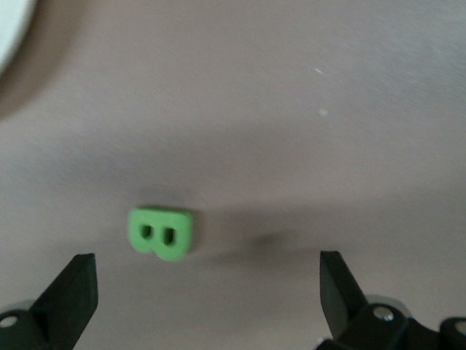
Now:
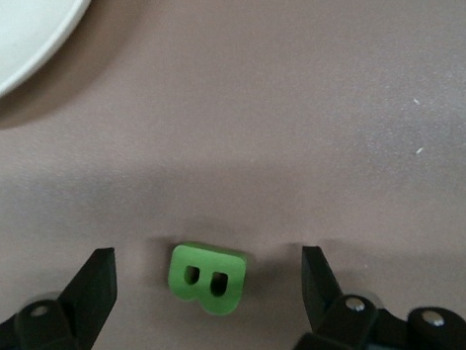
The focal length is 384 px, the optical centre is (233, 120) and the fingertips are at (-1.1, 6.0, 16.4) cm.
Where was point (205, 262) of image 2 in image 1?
[155, 220]
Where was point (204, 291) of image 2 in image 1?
[158, 243]
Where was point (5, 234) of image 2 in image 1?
out of view
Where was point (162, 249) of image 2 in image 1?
[122, 213]
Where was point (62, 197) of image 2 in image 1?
[37, 180]
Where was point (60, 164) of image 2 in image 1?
[30, 153]
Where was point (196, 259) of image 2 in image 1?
[148, 219]
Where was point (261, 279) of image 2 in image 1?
[213, 230]
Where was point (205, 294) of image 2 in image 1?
[159, 245]
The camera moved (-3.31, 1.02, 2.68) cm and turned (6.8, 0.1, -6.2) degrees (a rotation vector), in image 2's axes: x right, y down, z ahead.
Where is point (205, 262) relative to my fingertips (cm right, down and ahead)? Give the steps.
In image 1: (155, 220)
Lens distortion: small
Corrected for the turn = (155, 220) rotated by (-6.8, -0.1, 6.2) degrees = (138, 261)
Parallax in x = 138 - 205 = -67 px
Pixels from centre = 138 - 233 = -95 px
Depth = (focal length · move right - pixels from centre · move ahead) / parallax = (384 · (-3.31) - (-95) · 2.68) / (-67) = (-1271.04 - (-254.6)) / (-67) = -1016.44 / (-67) = 15.2 cm
Right of the camera = (x - centre x) · depth / focal length = (205 - 233) · 15.2 / 384 = -1.1 cm
Down from the camera = (y - centre y) · depth / focal length = (262 - 120) · 15.2 / 384 = 5.6 cm
From the fingertips = (right, down, depth) - fingertips = (-1.1, 5.6, 15.2) - (-1.1, 6.0, 16.4) = (0.0, -0.4, -1.2) cm
Between the fingers? yes
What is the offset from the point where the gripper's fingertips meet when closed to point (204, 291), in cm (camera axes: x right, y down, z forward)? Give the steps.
In image 1: (158, 243)
Lens distortion: small
Corrected for the turn = (158, 243) rotated by (-6.8, -0.1, 6.2) degrees = (138, 286)
Parallax in x = 138 - 204 = -66 px
Pixels from centre = 138 - 233 = -95 px
Depth = (focal length · move right - pixels from centre · move ahead) / parallax = (384 · (-3.31) - (-95) · 2.68) / (-66) = (-1271.04 - (-254.6)) / (-66) = -1016.44 / (-66) = 15.4 cm
Right of the camera = (x - centre x) · depth / focal length = (204 - 233) · 15.4 / 384 = -1.2 cm
Down from the camera = (y - centre y) · depth / focal length = (291 - 120) · 15.4 / 384 = 6.9 cm
From the fingertips = (right, down, depth) - fingertips = (-1.2, 6.9, 15.4) - (-1.1, 6.0, 16.4) = (-0.1, 0.9, -1.0) cm
Between the fingers? yes
